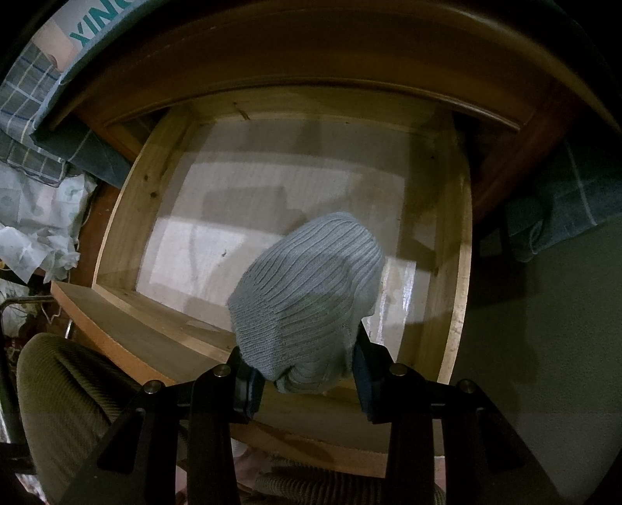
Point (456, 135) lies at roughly 16.7 centimetres from the camera.
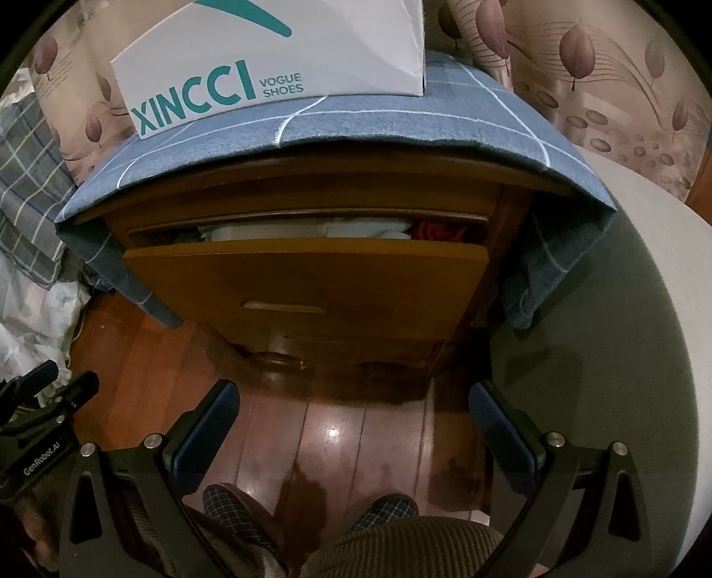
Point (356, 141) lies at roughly 11.8 centimetres from the camera.
